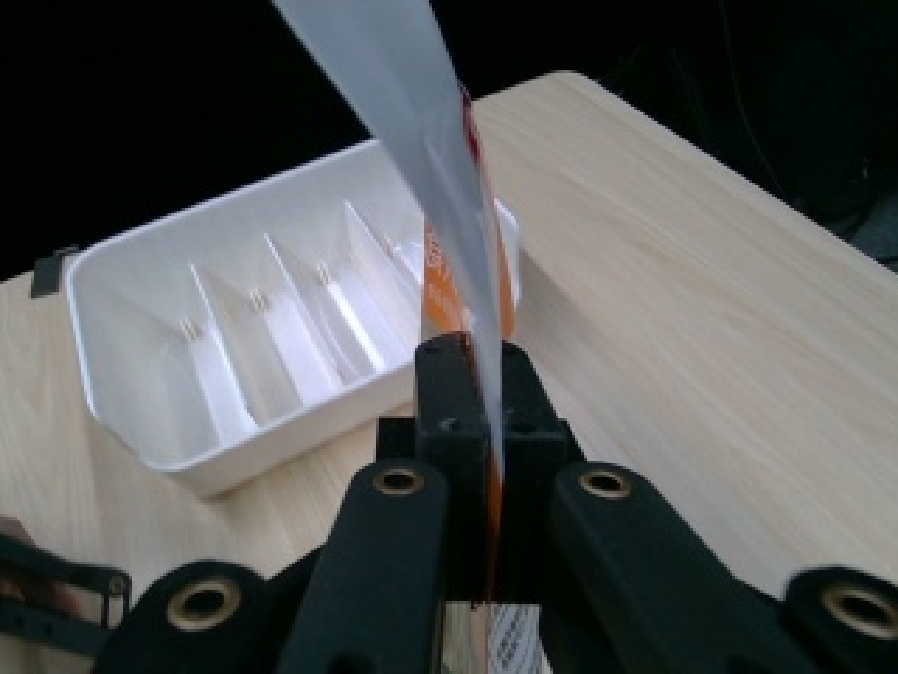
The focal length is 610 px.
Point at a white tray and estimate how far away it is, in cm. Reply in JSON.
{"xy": [245, 301], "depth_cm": 42.5}
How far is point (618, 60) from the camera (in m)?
1.324
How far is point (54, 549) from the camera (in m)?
0.339
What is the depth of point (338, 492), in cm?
34.1
